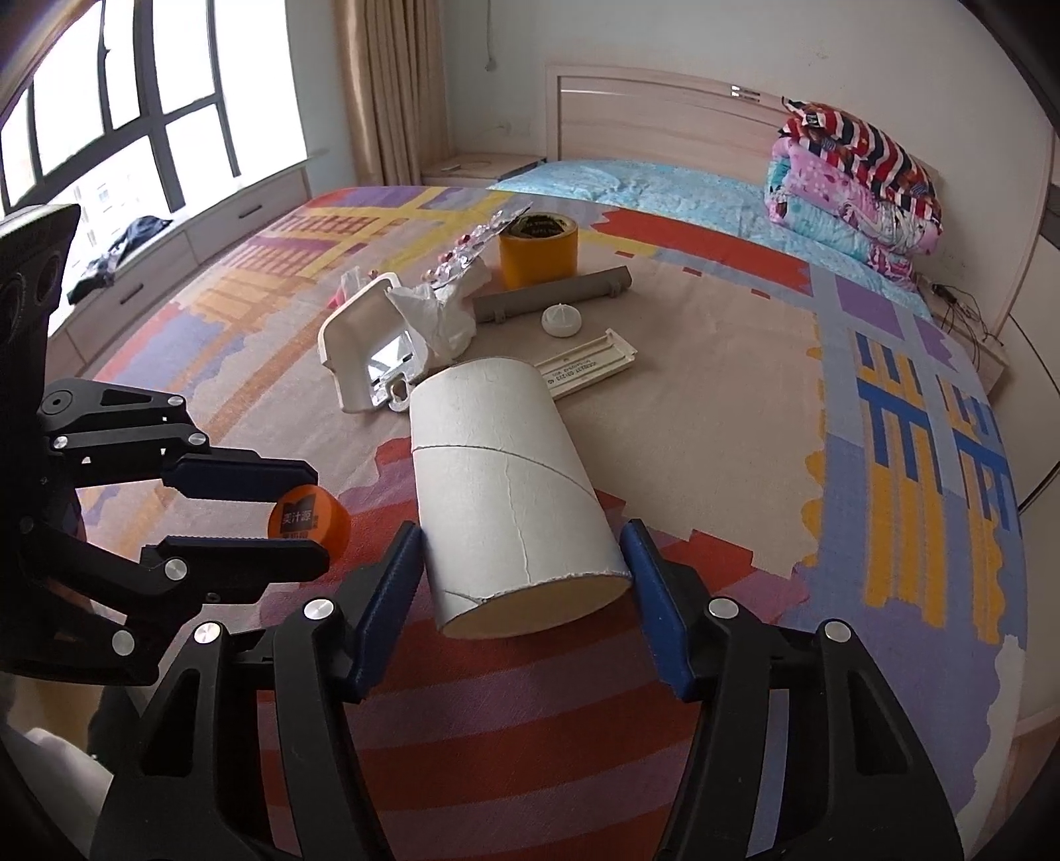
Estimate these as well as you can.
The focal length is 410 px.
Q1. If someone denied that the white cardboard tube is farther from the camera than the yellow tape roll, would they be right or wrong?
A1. right

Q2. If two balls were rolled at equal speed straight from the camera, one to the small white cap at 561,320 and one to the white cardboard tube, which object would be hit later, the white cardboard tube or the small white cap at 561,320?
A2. the small white cap

